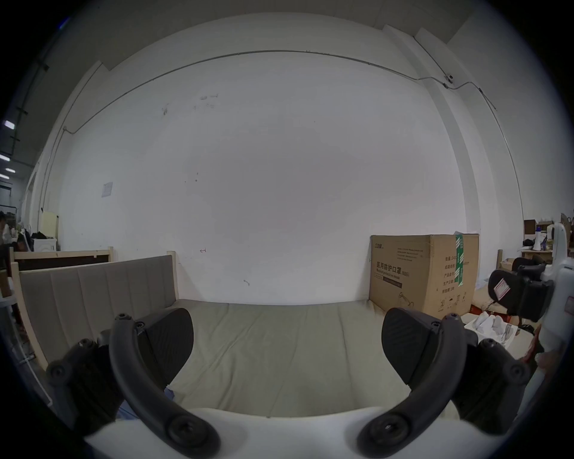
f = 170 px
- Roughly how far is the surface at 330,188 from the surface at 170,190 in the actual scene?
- 129.1 centimeters
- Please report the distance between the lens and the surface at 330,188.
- 121.3 centimeters
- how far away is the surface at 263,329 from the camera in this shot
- 78.6 centimeters
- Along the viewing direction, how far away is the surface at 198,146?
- 120.0 centimeters
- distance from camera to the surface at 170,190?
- 117.8 centimeters
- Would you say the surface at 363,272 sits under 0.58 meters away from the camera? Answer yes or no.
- no
